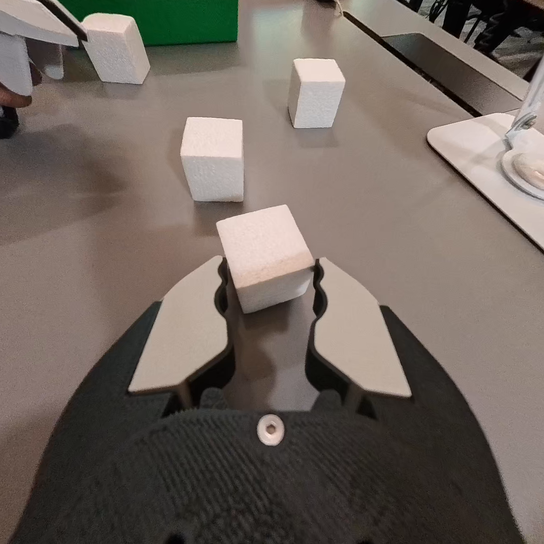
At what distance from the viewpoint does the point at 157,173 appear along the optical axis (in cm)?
22.9

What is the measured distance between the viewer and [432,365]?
69mm

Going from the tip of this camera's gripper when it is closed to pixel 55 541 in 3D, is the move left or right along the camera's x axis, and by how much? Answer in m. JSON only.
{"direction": "left", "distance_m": 0.034}

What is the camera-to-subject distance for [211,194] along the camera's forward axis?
0.210 m

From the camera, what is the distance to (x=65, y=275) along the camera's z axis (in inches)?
6.90

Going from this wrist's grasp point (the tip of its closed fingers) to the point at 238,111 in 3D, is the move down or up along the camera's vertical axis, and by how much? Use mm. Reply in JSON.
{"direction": "up", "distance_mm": 194}

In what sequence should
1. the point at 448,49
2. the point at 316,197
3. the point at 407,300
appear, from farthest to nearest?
the point at 448,49 > the point at 316,197 > the point at 407,300

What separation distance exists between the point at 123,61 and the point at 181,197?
20.8 cm

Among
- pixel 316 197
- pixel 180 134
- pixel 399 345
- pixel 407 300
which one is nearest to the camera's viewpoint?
pixel 399 345

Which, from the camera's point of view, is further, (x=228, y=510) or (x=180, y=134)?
(x=180, y=134)

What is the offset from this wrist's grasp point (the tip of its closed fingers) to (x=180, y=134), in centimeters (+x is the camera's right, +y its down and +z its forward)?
(-10.3, -14.8, 11.3)

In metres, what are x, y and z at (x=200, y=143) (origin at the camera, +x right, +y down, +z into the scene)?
(-0.057, -0.102, 0.180)

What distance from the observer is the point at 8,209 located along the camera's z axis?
0.649 ft

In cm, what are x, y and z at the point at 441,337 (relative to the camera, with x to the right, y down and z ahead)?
(13.0, 5.0, 17.5)

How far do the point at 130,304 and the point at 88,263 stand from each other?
0.053 metres

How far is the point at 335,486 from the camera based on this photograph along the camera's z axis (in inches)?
1.68

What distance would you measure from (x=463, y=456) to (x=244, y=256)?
0.113 meters

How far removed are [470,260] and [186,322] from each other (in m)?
0.250

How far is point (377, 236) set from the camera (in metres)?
0.214

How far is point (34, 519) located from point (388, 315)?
4.07 inches

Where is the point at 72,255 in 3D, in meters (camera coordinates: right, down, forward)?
(-0.160, -0.013, 0.183)

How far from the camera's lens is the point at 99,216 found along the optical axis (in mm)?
202

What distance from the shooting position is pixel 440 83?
0.359 meters

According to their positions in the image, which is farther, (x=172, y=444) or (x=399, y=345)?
(x=399, y=345)

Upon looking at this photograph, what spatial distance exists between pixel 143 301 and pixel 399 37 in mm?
622

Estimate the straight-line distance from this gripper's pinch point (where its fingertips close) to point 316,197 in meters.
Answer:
0.119

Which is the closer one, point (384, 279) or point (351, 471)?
point (351, 471)
